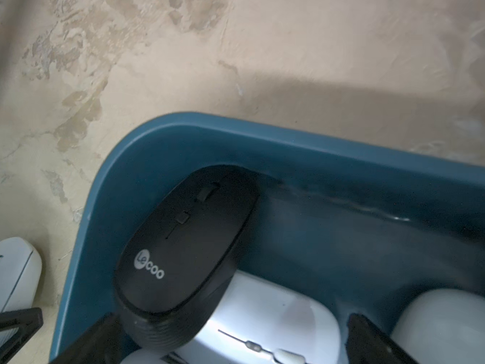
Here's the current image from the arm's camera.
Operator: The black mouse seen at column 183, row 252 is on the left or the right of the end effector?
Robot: left
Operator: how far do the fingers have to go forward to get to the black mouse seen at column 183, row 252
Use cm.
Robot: 3.2 centimeters
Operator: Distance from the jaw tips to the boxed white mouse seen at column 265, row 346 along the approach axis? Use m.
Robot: 0.017 meters
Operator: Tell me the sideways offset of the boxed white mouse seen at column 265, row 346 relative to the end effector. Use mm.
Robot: right by 16 millimeters
